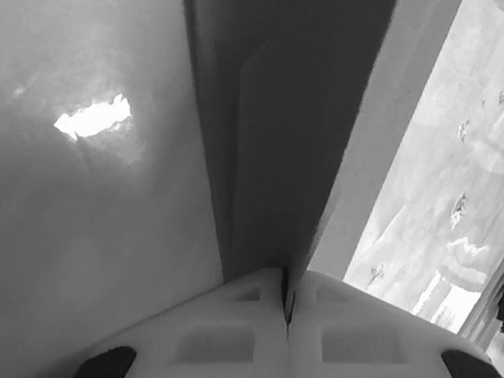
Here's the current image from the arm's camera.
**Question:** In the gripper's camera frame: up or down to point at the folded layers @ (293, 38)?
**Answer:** It's up.

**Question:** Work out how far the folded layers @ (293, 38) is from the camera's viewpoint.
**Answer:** Maybe 6.3 centimeters.

